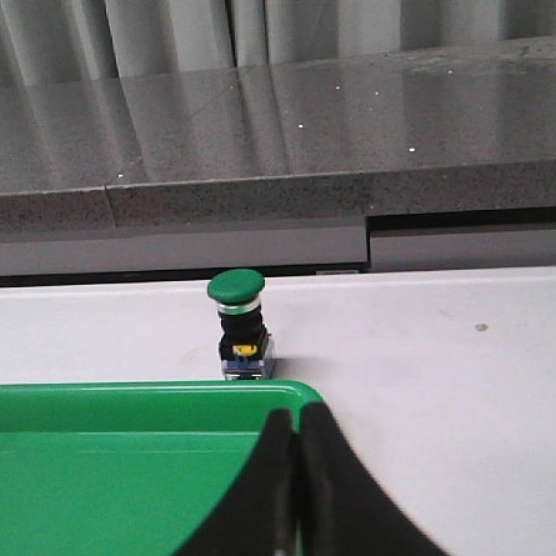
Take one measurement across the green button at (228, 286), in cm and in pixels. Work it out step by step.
True span ≈ 3.6 cm
Edges: (208, 286), (263, 286)
Span in the image = 263 − 208 = 55 px
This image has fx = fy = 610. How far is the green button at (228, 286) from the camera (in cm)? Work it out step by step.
Distance = focal length × true span / span in the image = 610 × 3.6 / 55 = 39.9 cm
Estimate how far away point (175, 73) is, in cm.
114.9
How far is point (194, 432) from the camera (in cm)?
39.0
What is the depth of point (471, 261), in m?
0.547
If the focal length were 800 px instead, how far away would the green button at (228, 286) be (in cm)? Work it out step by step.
Distance = focal length × true span / span in the image = 800 × 3.6 / 55 = 52.4 cm
